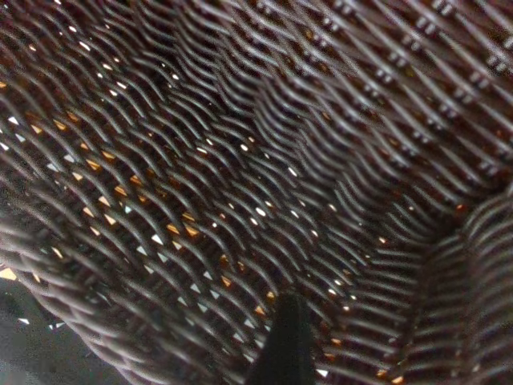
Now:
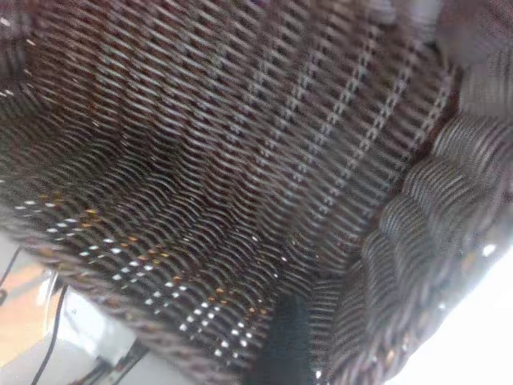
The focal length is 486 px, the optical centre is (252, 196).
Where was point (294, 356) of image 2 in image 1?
on the gripper
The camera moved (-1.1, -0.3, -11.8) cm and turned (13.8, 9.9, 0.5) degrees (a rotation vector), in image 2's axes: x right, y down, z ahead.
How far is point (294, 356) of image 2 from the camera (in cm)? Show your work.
In image 1: it moves with the camera, so can't triangulate
Depth ≈ 9.3 cm
